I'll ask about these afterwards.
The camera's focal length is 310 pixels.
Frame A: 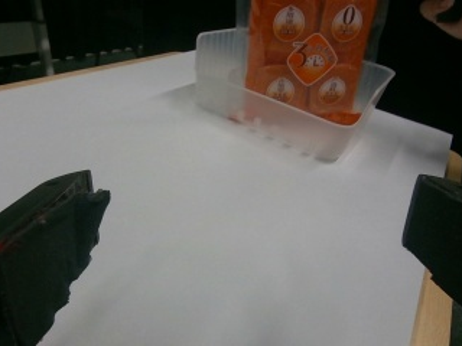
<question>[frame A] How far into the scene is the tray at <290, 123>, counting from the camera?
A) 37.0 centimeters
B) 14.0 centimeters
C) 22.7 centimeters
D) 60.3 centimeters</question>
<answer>A</answer>
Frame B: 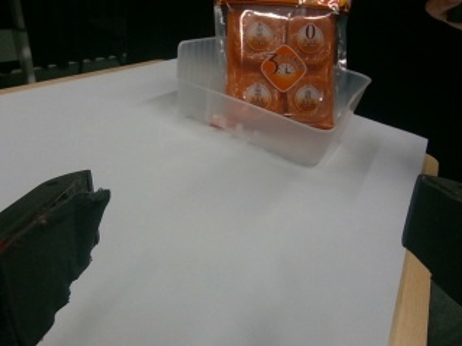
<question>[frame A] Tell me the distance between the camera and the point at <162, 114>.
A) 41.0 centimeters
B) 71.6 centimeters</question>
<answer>A</answer>
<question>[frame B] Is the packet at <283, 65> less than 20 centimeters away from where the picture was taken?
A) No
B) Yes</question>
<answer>A</answer>
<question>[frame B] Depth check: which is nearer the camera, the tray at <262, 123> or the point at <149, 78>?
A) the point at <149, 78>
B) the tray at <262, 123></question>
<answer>B</answer>
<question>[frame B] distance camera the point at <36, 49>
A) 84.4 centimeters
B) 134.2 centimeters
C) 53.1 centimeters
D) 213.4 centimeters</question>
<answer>D</answer>
